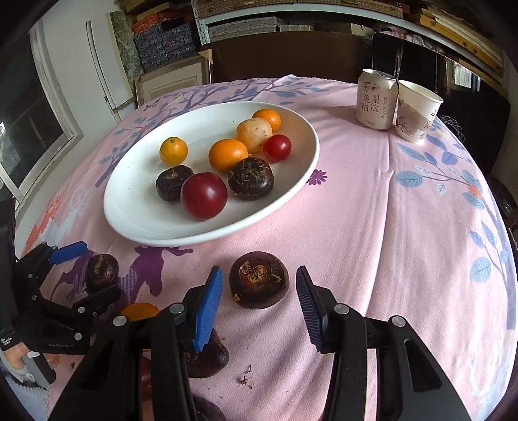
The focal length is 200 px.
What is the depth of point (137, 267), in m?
0.16
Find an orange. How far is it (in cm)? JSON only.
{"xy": [225, 152], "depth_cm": 18.8}
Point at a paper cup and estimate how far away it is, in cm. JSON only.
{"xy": [411, 107], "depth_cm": 18.1}
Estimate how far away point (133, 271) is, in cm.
16.2
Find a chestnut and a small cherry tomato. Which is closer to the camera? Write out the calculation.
Chestnut: pixel (258, 279), depth ~ 12.1 cm
Small cherry tomato: pixel (277, 146), depth ~ 19.5 cm
Comparison: 12.1 < 19.5
Closer: chestnut
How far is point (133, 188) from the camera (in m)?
0.22
